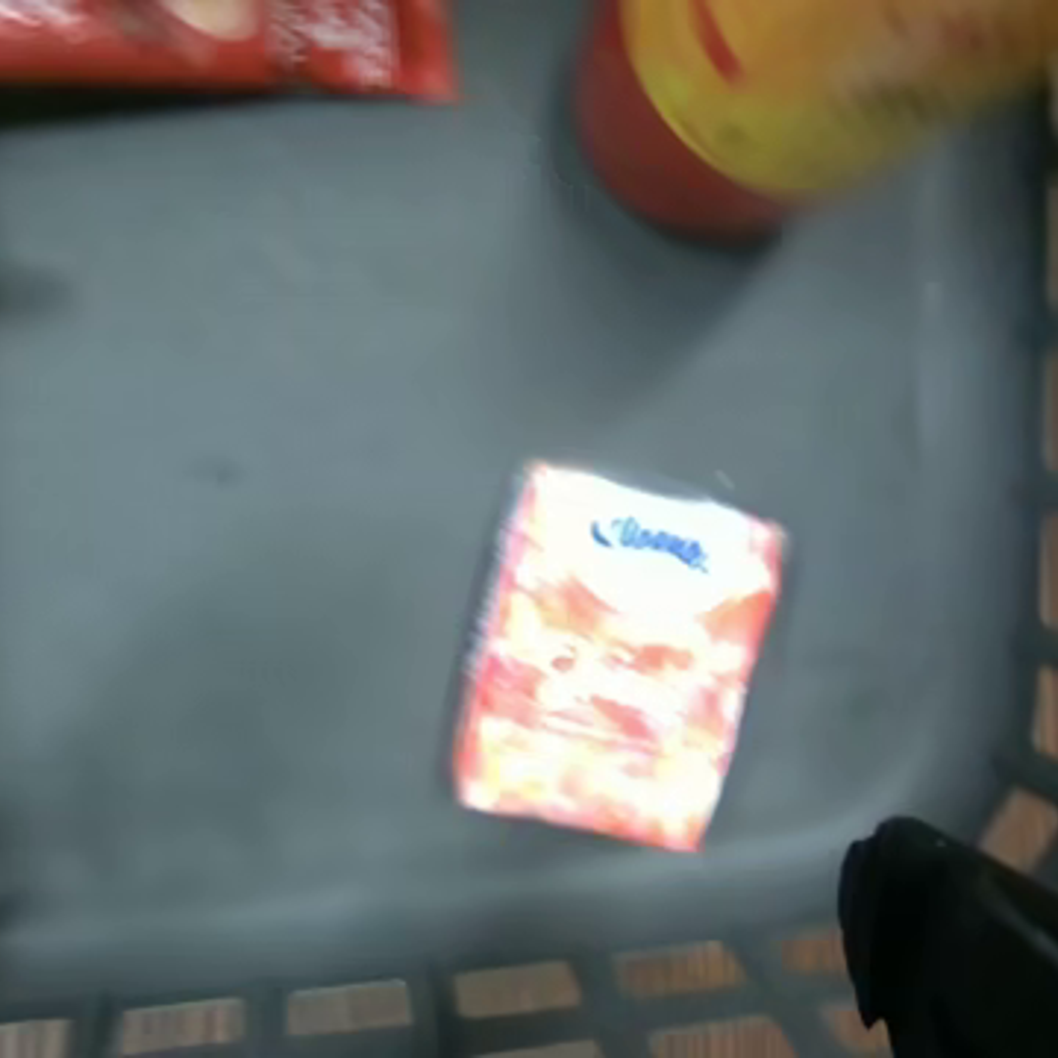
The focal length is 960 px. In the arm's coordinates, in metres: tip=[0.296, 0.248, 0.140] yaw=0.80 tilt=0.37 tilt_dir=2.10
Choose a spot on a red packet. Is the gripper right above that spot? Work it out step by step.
Red packet: pixel (630, 601)
Spot straight below the gripper: (349, 625)
Error right in the image ≈ 0.055 m
Error up in the image ≈ 0.009 m
Image right, in the arm's axes = (cos(yaw), sin(yaw)) = (cos(0.80), sin(0.80)) = (0.697, 0.717)
Image up, in the arm's axes = (-sin(yaw), cos(yaw)) = (-0.717, 0.697)
Move = error right × image right + error up × image up = 0.055 × (0.697, 0.717) + 0.009 × (-0.717, 0.697) = (0.032, 0.046) m
Target = tip + move = (0.296, 0.248) + (0.032, 0.046) = (0.328, 0.294) m
Distance to move = √(0.032² + 0.046²) = 0.056 m
Lined up (within 0.02 m)? 0.056 ≥ 0.02, so no
